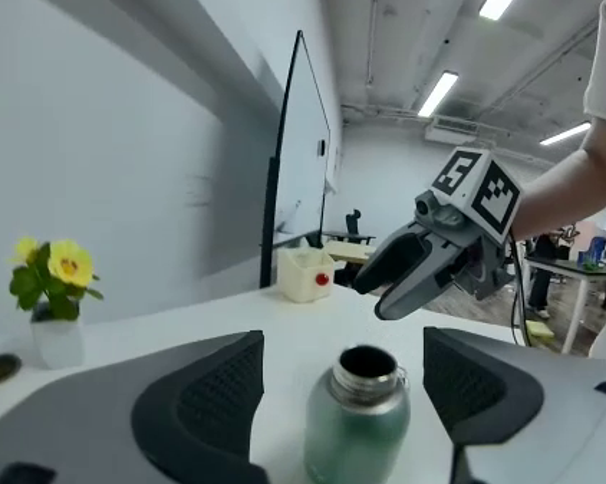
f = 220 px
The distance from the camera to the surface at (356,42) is 2.03 meters.
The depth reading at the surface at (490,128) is 2.98 meters.
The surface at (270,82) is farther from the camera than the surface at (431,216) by 0.66 meters.
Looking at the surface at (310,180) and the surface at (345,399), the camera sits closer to the surface at (345,399).
